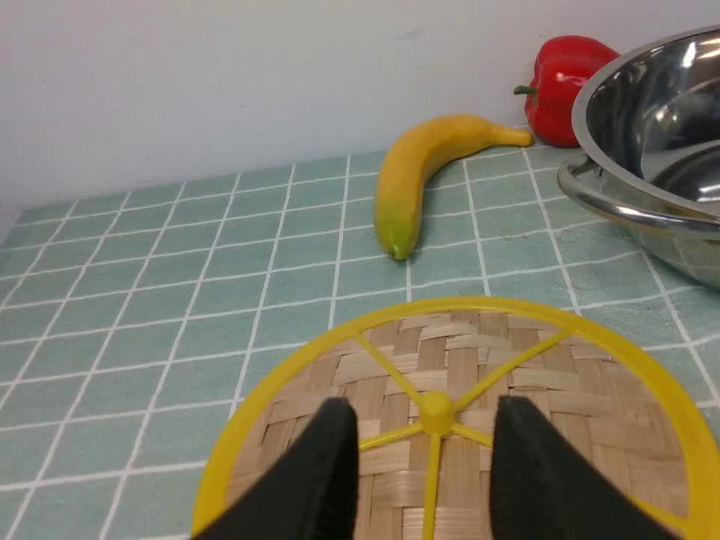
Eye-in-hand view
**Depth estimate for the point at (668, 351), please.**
324 millimetres

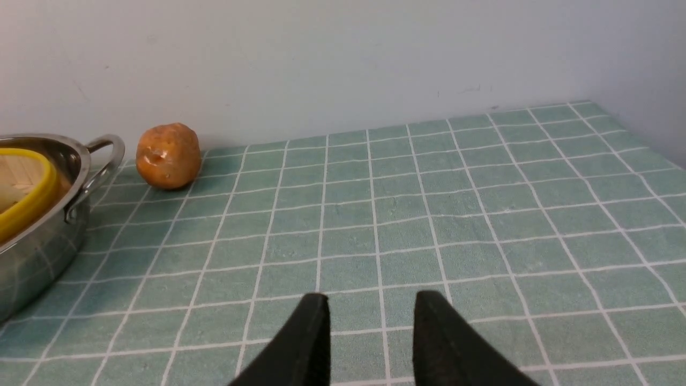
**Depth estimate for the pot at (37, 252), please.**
380 millimetres

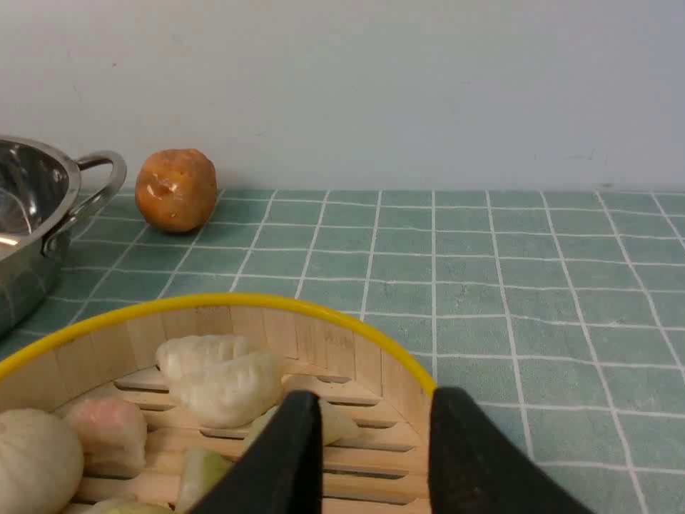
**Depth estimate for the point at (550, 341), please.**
400 millimetres

